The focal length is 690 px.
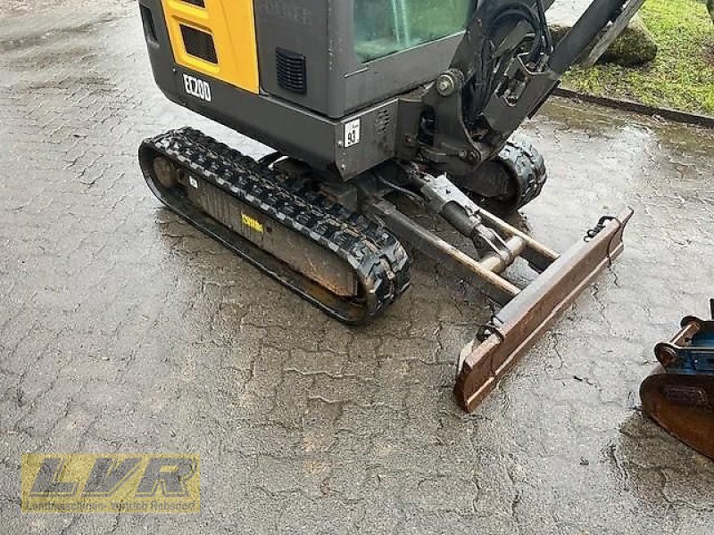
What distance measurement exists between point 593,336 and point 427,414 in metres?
1.03

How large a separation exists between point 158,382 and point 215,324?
0.45 metres

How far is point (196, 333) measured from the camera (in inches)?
133

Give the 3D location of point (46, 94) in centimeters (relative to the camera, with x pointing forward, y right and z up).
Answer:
(595, -268, 149)

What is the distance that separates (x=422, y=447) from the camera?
2.84m

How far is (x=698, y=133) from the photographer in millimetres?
5578

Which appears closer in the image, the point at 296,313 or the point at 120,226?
the point at 296,313

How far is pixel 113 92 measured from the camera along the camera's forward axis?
6.00 meters

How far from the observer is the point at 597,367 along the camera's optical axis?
10.7ft

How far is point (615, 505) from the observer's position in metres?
2.64

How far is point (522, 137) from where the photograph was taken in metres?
4.28

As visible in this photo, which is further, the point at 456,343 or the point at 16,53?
the point at 16,53

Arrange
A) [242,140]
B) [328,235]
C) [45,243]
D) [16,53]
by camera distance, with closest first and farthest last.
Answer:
[328,235] < [45,243] < [242,140] < [16,53]

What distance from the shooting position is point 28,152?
5012 millimetres

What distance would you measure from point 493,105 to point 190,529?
6.94 feet

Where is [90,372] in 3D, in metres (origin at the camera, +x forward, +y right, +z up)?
(3.15, -1.22, -0.48)

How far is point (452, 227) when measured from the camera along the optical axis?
4.02 metres

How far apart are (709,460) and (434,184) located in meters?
1.85

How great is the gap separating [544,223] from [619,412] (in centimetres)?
156

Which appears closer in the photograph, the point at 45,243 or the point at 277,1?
the point at 277,1

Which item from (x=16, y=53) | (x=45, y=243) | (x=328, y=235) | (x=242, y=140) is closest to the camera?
(x=328, y=235)

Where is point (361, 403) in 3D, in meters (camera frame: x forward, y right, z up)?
(3.03, 0.02, -0.60)

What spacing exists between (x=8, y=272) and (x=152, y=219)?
2.80 ft
